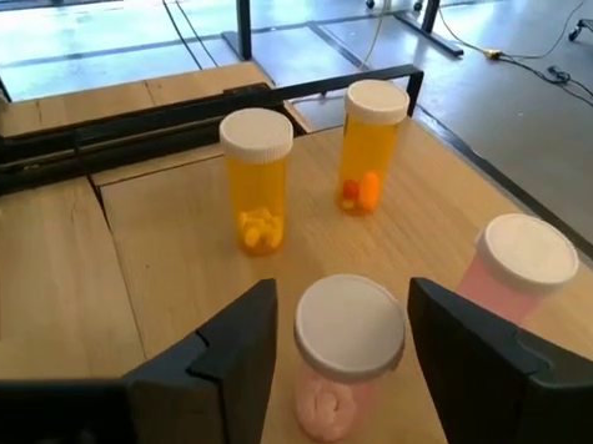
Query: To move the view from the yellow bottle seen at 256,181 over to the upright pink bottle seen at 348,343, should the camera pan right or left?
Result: right
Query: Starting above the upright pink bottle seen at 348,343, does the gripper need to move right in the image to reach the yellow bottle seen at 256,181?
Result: no
